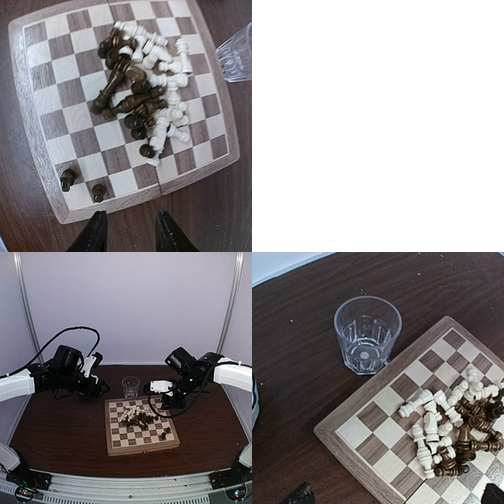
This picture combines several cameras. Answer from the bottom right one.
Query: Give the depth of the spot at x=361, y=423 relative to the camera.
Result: About 0.290 meters.
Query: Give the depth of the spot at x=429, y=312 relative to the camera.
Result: About 0.415 meters.
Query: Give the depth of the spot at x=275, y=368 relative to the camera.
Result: About 0.339 meters.
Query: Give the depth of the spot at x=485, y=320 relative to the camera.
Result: About 0.424 meters.
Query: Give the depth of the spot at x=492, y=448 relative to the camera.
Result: About 0.275 meters.
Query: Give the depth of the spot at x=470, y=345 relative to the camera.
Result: About 0.359 meters.
